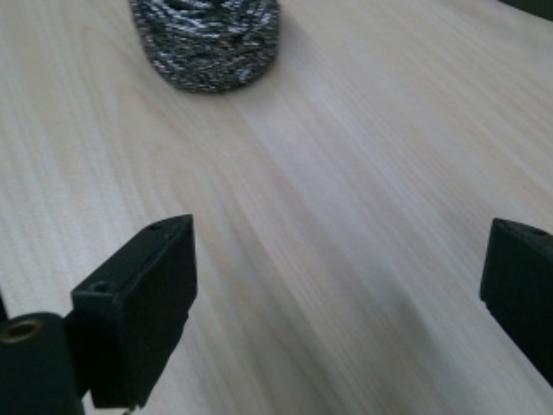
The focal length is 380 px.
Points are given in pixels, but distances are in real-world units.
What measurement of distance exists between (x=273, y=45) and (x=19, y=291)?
132 millimetres

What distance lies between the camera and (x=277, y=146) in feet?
0.500

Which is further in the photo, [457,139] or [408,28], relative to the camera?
[408,28]

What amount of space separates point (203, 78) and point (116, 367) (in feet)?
0.385

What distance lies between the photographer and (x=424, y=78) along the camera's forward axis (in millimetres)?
161

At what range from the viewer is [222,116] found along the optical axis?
0.160m

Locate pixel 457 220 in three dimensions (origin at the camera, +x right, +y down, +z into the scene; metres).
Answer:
(0.067, 0.005, 0.135)

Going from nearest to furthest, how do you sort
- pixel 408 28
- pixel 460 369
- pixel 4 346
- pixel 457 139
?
pixel 4 346
pixel 460 369
pixel 457 139
pixel 408 28

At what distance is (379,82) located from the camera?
162 mm

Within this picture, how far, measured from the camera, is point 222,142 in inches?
6.08

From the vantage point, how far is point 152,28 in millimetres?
139

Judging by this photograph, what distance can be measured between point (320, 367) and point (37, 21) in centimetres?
20.3

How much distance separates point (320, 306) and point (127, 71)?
0.133 meters

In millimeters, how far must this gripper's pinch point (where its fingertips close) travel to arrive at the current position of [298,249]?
26

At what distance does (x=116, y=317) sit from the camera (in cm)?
6.3

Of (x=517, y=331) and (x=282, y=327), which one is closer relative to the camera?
(x=517, y=331)

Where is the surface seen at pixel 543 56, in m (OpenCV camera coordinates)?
(0.122, -0.069, 0.162)

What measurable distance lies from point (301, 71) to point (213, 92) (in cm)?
4.0

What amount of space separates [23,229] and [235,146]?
0.277 feet

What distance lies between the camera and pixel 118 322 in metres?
0.063

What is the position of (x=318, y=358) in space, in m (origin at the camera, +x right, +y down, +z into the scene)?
(0.014, 0.049, 0.120)

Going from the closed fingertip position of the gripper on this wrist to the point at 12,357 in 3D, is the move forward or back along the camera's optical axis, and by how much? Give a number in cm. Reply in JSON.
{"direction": "back", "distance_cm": 5.6}

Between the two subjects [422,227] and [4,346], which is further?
[422,227]

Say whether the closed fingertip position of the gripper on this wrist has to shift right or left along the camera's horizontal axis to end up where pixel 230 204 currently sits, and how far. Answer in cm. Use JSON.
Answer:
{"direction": "left", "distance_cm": 3.3}

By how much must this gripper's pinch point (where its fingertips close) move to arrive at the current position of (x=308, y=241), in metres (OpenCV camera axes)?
(-0.005, 0.006, 0.024)

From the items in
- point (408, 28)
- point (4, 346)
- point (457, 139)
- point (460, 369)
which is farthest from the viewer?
point (408, 28)

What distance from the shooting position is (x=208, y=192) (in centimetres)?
14.6
